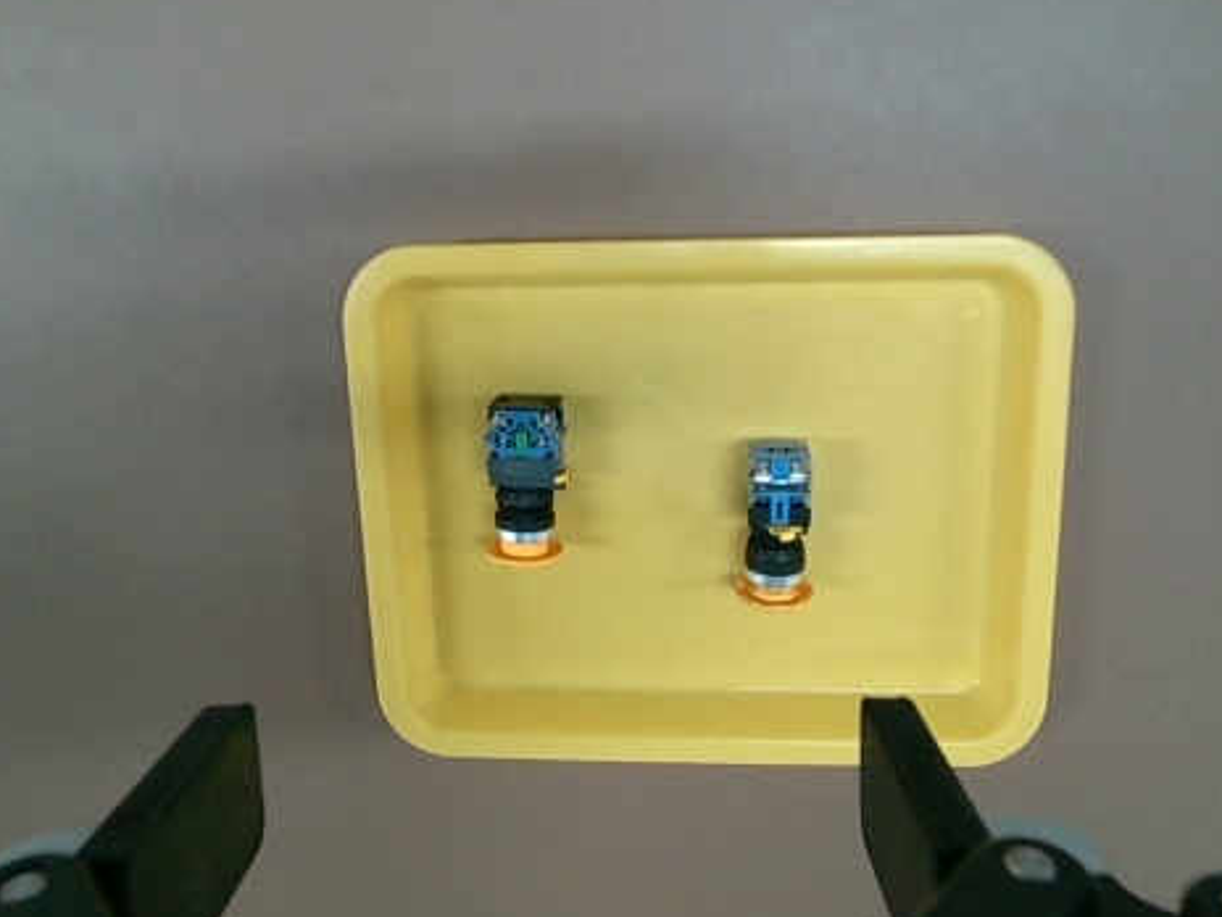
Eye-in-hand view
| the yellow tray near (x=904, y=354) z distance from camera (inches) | 19.1 |
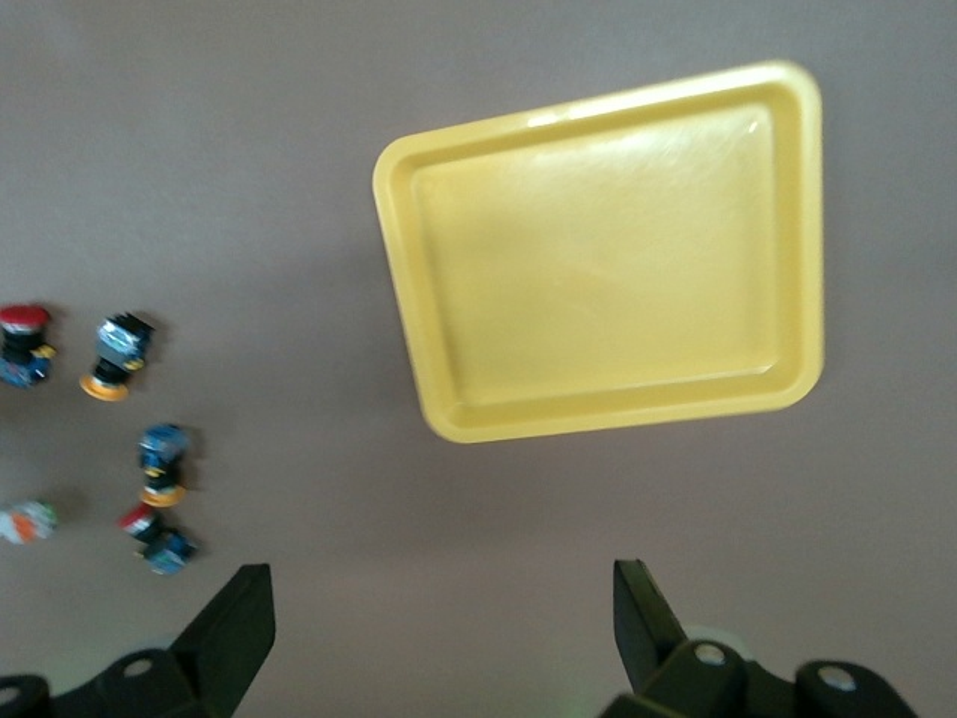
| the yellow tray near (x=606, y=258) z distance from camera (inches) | 18.9 |
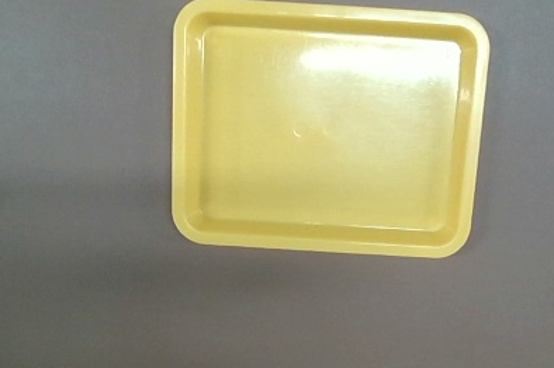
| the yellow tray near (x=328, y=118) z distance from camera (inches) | 24.0 |
